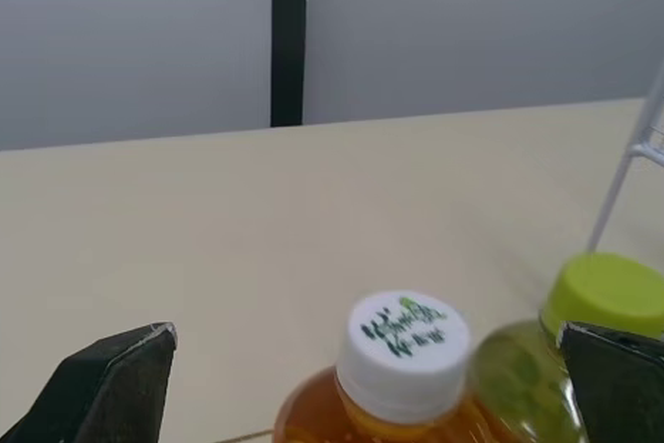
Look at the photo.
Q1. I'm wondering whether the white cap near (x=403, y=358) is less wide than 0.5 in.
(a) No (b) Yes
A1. (a) No

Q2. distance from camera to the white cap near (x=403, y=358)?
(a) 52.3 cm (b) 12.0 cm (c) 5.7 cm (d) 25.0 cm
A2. (b) 12.0 cm

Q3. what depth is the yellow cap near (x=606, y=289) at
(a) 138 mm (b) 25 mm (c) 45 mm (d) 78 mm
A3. (a) 138 mm

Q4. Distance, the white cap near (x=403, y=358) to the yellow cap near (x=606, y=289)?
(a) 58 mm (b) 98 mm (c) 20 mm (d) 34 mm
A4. (a) 58 mm

